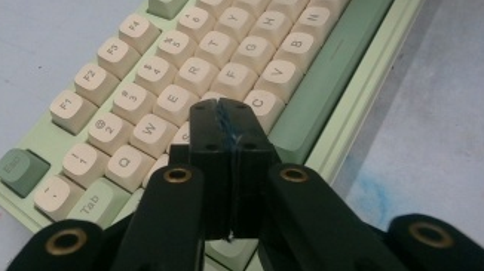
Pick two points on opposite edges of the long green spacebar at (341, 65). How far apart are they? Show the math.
True span ≈ 1.7 cm
Endpoints: (320, 53), (353, 73)
Apparent span = √((353 - 320)² + (73 - 53)²) = 39 px
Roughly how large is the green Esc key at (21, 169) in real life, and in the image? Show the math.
True span ≈ 1.9 cm
Endpoints: (3, 156), (36, 181)
Apparent span = √((36 - 3)² + (181 - 156)²) = 41 px
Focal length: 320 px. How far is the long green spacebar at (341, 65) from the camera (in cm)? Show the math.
Depth = focal length × true span / apparent span = 320 × 1.7 / 39 = 13.9 cm
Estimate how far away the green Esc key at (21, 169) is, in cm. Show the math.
Depth = focal length × true span / apparent span = 320 × 1.9 / 41 = 14.8 cm
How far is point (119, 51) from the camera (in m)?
0.169
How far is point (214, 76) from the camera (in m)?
0.159
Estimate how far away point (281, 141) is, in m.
0.132
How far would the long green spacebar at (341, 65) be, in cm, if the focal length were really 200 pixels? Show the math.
Depth = focal length × true span / apparent span = 200 × 1.7 / 39 = 8.7 cm
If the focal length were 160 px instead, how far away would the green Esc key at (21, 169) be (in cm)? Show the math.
Depth = focal length × true span / apparent span = 160 × 1.9 / 41 = 7.4 cm
